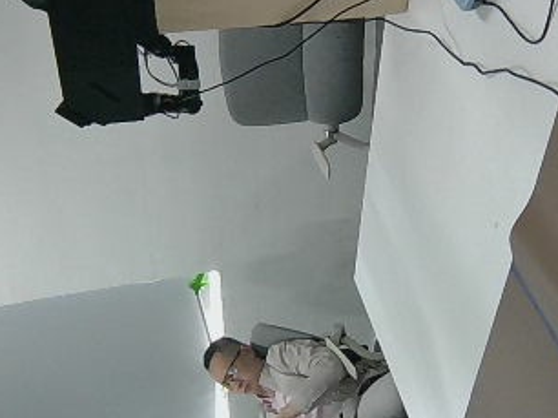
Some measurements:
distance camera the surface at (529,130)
about 100 centimeters
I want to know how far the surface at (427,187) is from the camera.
about 136 centimeters
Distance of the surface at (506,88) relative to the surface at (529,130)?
about 7 centimeters
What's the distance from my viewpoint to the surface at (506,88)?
about 105 centimeters
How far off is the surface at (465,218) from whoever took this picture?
about 123 centimeters
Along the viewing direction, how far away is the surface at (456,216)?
about 126 centimeters
